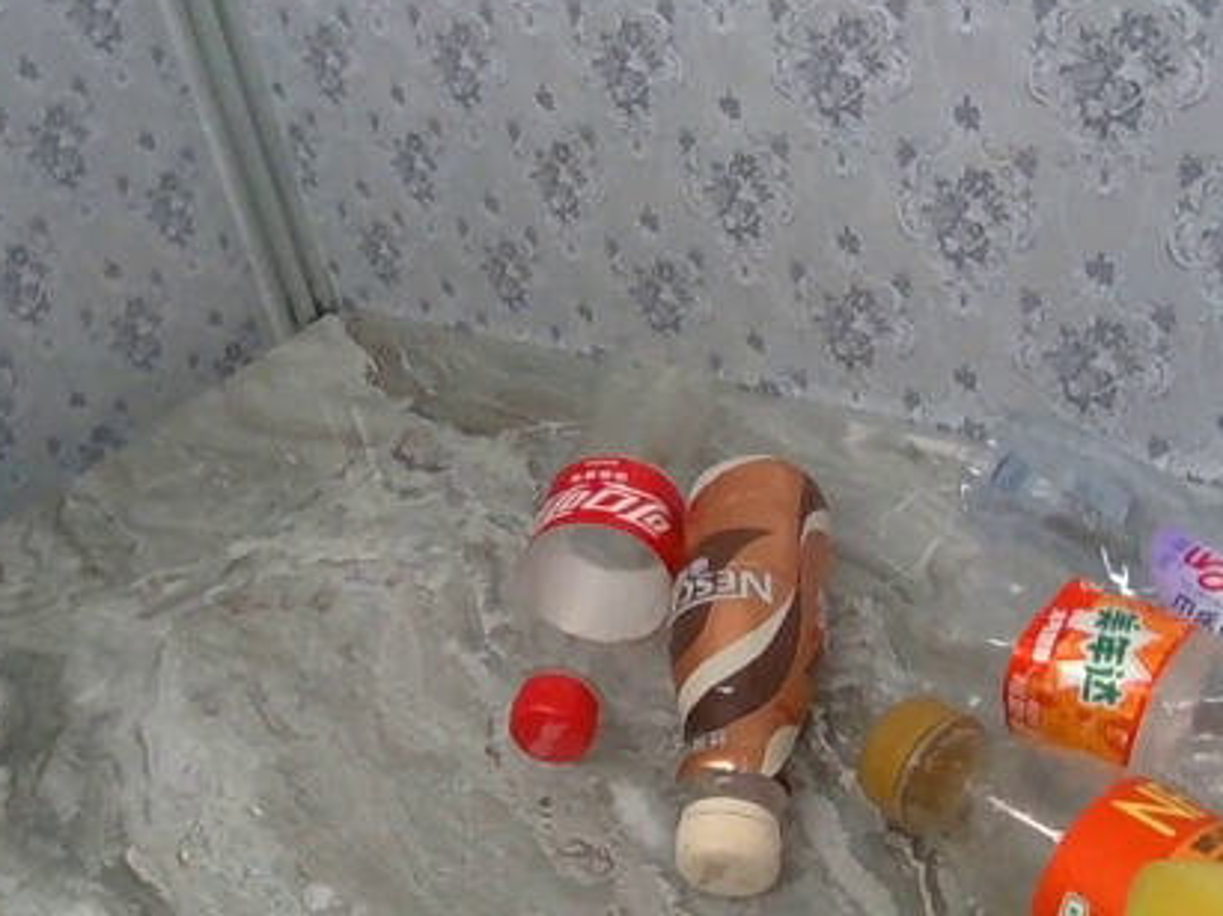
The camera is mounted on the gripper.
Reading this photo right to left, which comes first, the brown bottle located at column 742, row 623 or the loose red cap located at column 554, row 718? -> The brown bottle
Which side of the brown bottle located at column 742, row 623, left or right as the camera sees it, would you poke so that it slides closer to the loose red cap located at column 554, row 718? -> Right
